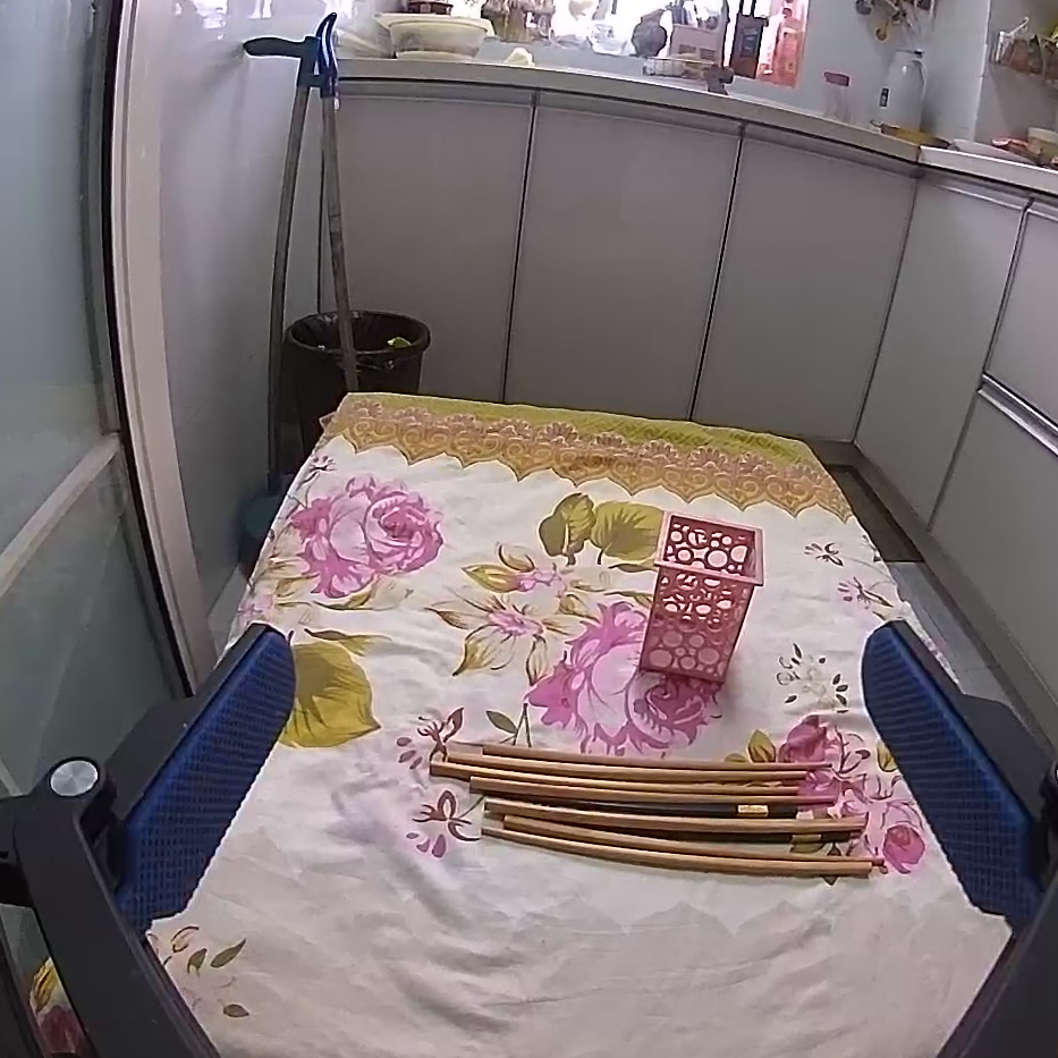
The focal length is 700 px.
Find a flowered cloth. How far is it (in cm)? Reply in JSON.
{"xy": [397, 972], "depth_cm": 25.6}
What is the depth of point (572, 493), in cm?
70.7
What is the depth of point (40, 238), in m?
0.359
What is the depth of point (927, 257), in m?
1.284
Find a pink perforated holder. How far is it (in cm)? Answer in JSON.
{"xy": [711, 567], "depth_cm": 50.2}
